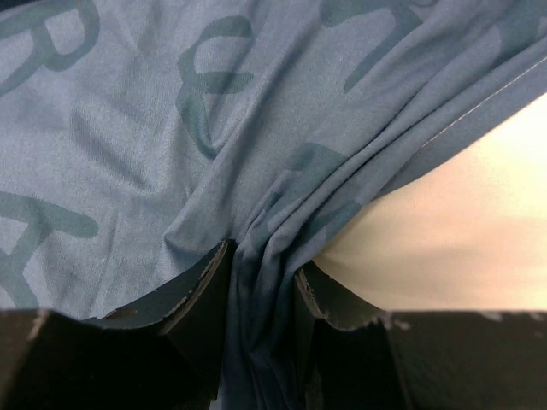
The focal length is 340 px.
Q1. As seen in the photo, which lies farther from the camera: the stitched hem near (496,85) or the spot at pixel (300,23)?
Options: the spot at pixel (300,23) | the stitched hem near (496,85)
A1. the spot at pixel (300,23)

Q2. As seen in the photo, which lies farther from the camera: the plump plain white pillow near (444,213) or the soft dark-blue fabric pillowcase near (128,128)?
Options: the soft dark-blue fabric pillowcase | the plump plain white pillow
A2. the soft dark-blue fabric pillowcase

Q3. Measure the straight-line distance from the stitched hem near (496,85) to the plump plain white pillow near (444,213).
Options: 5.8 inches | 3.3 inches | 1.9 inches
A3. 1.9 inches

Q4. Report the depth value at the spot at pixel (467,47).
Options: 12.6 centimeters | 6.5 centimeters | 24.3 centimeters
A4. 12.6 centimeters

